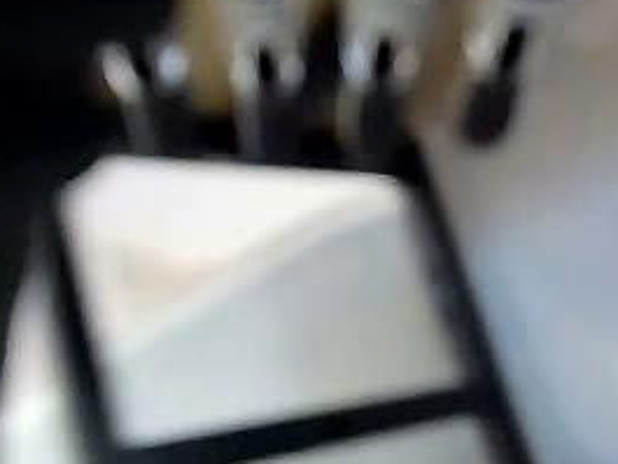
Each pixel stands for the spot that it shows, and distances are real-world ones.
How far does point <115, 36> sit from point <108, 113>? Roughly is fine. 8 millimeters.
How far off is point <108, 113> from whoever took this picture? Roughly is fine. 69 millimeters.
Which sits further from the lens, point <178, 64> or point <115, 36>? Point <178, 64>.
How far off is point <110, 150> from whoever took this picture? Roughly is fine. 70 millimeters.
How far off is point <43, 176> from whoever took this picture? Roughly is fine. 67 millimeters.
